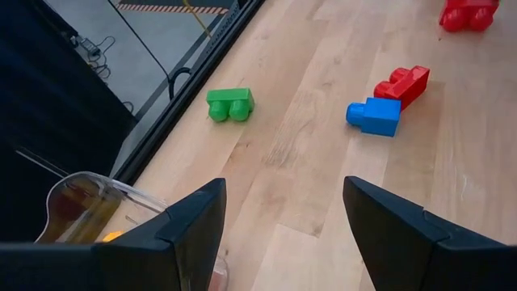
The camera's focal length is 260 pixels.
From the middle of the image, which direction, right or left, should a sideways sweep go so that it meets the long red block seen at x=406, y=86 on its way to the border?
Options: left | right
right
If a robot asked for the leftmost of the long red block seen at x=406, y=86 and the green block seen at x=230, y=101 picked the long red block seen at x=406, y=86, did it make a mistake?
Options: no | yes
yes
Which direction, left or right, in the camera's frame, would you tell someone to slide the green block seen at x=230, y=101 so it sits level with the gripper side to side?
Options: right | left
right
